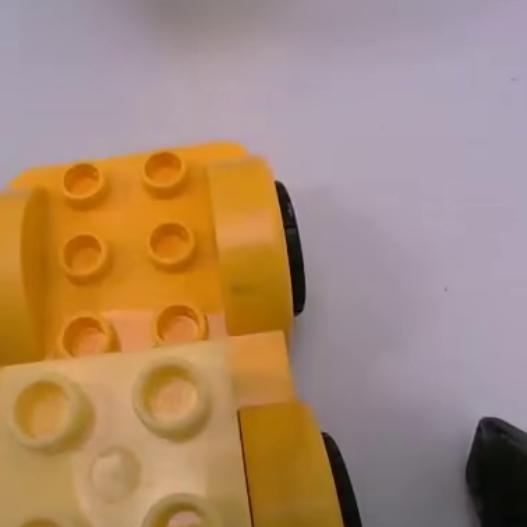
**Question:** how far sideways is the mounted block @ [113, 471] from the tool tip
In centimeters, please. Positive means left.
**Answer:** 1.1

**Question:** If I'm looking through this camera, how far away is the mounted block @ [113, 471] (centimeters)?
**Answer:** 6.6

